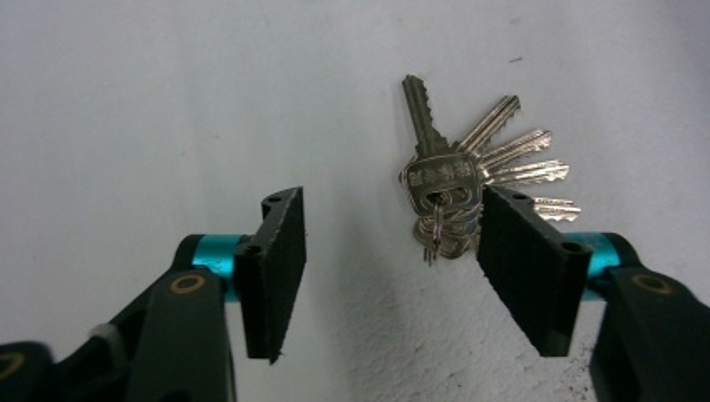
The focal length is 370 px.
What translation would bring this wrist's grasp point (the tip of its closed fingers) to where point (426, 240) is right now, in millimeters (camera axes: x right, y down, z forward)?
(16, 7, 13)

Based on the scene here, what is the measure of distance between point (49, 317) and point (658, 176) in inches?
8.97

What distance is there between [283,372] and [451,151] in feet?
0.314

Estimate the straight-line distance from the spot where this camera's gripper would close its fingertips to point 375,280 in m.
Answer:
0.027

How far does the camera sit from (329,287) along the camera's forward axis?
0.129 m

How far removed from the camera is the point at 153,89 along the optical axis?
0.145 metres

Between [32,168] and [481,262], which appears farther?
[32,168]

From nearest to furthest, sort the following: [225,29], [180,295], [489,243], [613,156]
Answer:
[180,295] → [489,243] → [613,156] → [225,29]

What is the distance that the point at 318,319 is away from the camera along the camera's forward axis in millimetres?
127

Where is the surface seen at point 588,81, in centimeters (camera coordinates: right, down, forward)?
(8.2, -4.2, 12.7)

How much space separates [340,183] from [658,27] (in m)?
0.124

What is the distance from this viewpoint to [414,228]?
12.7 cm

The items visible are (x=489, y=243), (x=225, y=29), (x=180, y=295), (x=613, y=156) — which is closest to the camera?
(x=180, y=295)

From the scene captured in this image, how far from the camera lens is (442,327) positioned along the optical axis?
124mm

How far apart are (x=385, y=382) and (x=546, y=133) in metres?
0.102

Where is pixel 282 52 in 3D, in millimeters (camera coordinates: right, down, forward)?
(-28, -57, 140)

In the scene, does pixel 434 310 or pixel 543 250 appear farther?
pixel 434 310

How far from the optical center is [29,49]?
153 millimetres

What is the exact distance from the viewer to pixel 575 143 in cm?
12.5

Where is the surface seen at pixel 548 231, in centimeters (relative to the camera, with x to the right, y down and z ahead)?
(3.9, 0.6, 7.2)

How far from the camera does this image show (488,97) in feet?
0.427

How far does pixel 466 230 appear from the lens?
0.400 ft

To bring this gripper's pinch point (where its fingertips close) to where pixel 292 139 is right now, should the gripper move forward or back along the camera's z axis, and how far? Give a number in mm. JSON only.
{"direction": "forward", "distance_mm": 24}

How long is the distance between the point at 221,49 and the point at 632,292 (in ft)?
0.490

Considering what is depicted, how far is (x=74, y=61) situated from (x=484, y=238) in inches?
6.85

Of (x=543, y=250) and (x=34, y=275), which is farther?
(x=34, y=275)

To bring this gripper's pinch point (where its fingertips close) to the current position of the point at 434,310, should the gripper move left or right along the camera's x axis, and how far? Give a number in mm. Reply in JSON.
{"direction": "right", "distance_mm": 19}
